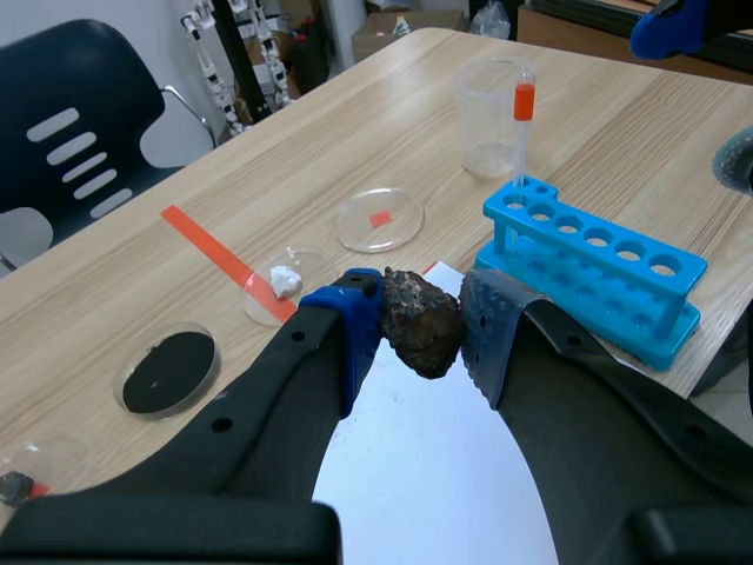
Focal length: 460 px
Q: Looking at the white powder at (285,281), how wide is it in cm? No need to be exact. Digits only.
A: 3
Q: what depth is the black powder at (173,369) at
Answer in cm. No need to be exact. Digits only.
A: 38
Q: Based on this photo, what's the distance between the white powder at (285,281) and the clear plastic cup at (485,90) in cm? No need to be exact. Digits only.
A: 29
